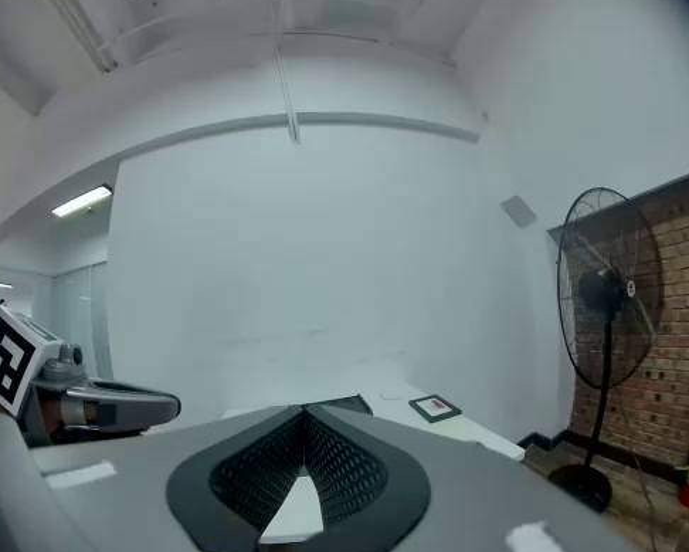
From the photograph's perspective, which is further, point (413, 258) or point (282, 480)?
point (413, 258)

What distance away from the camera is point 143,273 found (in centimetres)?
74.2

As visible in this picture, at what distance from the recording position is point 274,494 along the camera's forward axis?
64 millimetres

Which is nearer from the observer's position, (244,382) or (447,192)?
(244,382)

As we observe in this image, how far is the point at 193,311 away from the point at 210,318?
87mm

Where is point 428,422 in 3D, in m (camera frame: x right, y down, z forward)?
(0.270, 0.427, 0.548)

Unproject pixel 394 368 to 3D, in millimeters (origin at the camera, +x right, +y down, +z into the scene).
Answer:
(232, 400, 893)

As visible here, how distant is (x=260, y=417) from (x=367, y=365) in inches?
33.93

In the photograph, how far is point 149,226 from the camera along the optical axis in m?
0.791

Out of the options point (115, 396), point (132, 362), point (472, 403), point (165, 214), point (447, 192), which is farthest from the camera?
point (447, 192)

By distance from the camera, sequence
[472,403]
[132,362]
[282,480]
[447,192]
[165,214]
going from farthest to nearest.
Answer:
[447,192], [472,403], [165,214], [132,362], [282,480]

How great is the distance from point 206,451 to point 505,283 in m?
1.467

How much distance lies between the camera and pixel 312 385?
0.804 metres

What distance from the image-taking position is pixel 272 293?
2.802 feet

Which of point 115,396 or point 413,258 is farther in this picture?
point 413,258

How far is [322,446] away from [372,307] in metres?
0.862

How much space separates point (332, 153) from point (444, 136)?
0.809 m

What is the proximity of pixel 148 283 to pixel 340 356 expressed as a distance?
3.115 feet

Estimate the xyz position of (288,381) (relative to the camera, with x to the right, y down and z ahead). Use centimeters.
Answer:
(-22.2, 43.0, 78.8)

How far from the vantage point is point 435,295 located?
1.010 metres

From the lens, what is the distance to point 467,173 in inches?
49.13

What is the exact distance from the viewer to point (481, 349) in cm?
101.2

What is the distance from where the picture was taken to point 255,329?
0.806 m
